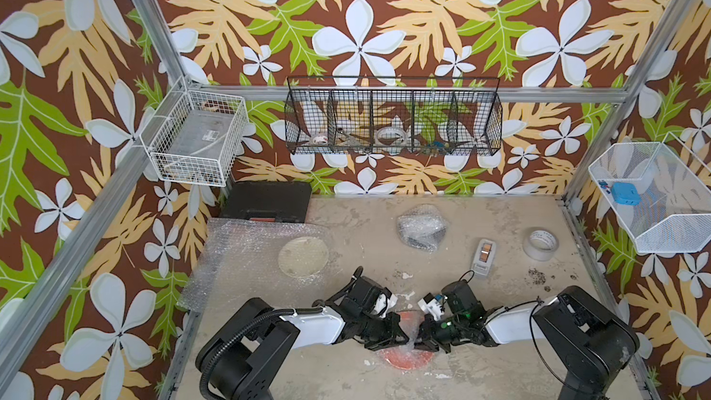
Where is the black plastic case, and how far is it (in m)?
(277, 201), 1.210 m
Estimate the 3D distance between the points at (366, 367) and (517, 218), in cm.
69.3
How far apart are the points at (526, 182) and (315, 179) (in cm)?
73.5
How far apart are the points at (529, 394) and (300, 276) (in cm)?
66.0
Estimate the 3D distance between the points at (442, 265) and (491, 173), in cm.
38.0
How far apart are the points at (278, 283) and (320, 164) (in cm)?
41.8
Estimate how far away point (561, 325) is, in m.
0.514
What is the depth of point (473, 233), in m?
1.128
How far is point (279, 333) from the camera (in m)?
0.486
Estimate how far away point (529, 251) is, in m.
1.060
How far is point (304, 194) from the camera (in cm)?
119.4
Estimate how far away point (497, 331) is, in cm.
68.5
